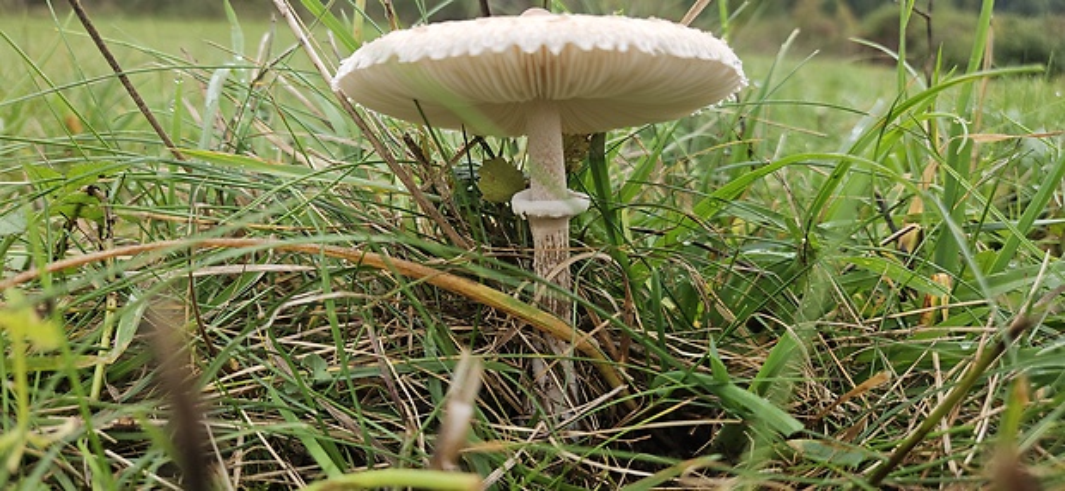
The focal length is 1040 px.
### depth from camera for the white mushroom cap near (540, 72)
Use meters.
About 0.287 m.

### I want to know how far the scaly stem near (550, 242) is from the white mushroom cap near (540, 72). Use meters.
It's about 0.065 m.

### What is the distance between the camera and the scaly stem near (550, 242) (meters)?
Around 0.331 m.

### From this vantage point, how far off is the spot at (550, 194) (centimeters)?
Depth: 32.3 cm.

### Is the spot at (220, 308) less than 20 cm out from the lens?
Nope.

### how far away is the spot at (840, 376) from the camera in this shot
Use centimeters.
Looks like 33.2 cm.

